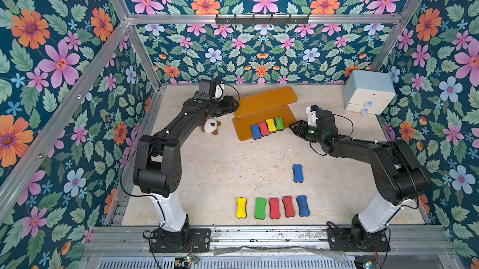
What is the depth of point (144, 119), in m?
1.141
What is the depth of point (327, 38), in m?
1.051
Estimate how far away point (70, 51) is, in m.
0.690
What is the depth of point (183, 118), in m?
0.609
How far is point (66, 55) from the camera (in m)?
0.675
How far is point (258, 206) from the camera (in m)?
0.833
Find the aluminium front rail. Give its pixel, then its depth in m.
(227, 246), 0.744 m
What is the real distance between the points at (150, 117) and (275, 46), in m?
0.736
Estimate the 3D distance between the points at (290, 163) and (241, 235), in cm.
33.8
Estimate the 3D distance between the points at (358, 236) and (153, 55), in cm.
114.6
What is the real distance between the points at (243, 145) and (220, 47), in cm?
49.8
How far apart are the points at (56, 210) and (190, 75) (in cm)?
78.8
